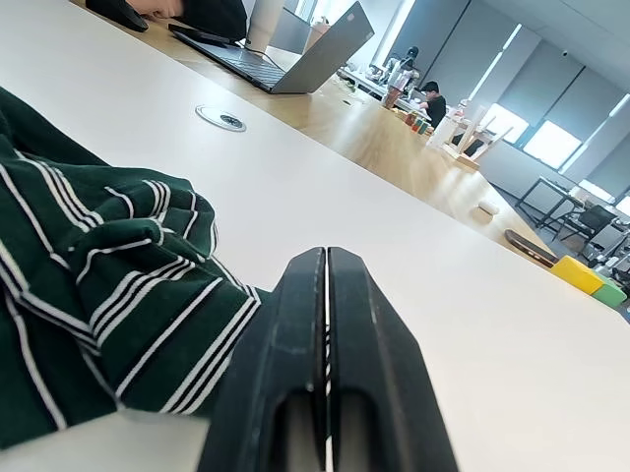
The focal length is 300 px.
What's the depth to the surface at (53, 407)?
9.3 cm
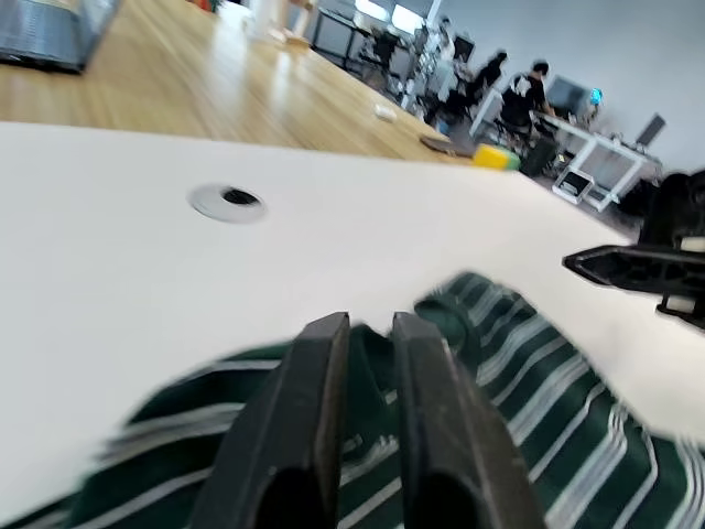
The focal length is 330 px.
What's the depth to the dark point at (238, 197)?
28.8 cm
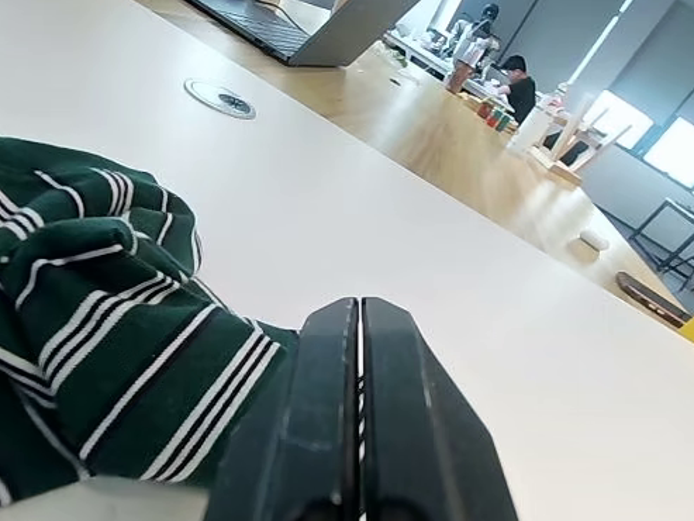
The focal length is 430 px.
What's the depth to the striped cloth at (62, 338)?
10.6 cm
